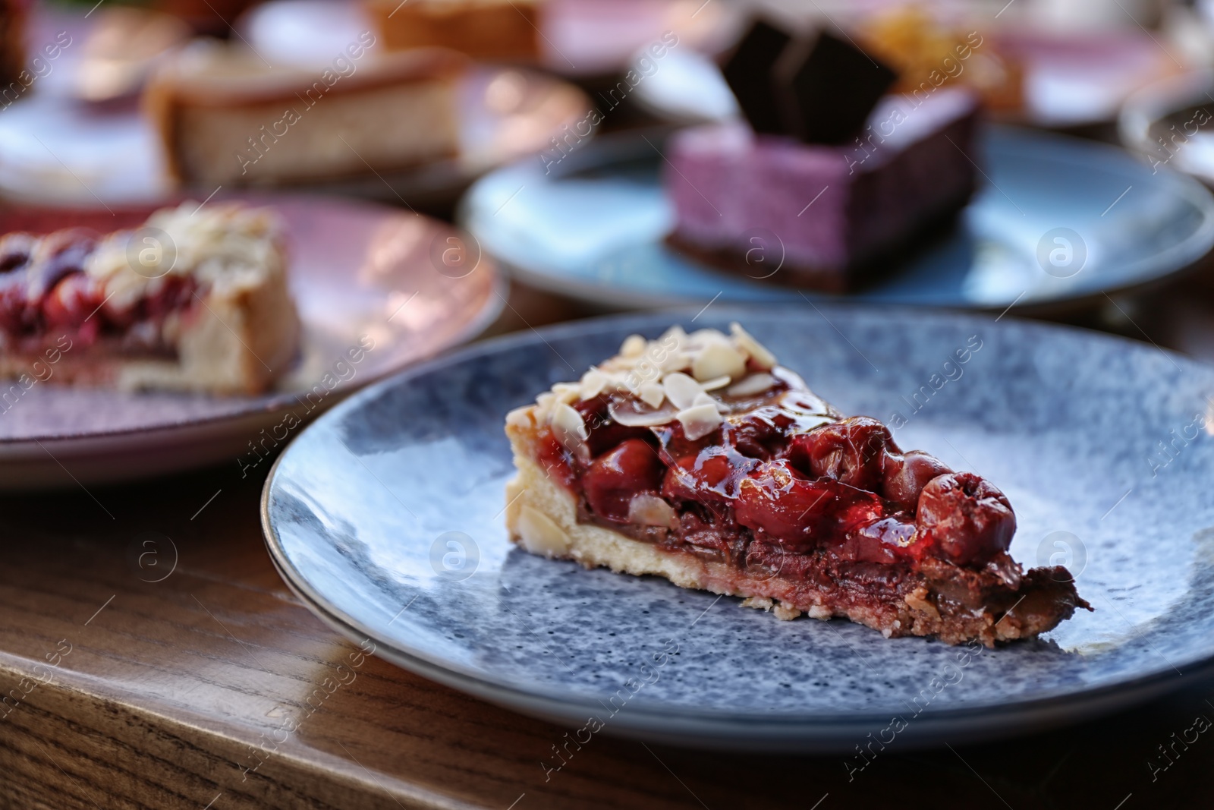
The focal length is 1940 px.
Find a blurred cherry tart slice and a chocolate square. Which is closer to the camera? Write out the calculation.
Blurred cherry tart slice: pixel (768, 499), depth ≈ 37.3 cm
Chocolate square: pixel (828, 87), depth ≈ 53.3 cm
Comparison: 37.3 < 53.3
Answer: blurred cherry tart slice
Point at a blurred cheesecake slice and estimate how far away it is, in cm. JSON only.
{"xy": [303, 113], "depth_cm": 65.6}
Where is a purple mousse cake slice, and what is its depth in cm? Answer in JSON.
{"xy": [822, 192], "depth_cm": 52.9}
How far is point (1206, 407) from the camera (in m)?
0.397
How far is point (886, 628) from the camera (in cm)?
36.0
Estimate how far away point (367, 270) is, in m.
0.517
